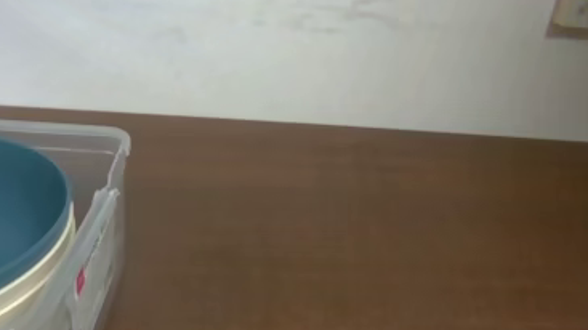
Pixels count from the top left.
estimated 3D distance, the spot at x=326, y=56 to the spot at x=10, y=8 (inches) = 13.6
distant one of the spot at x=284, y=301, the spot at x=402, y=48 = spot at x=402, y=48
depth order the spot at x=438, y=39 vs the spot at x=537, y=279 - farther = spot at x=438, y=39
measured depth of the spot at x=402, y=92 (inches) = 24.3
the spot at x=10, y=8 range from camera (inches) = 21.9
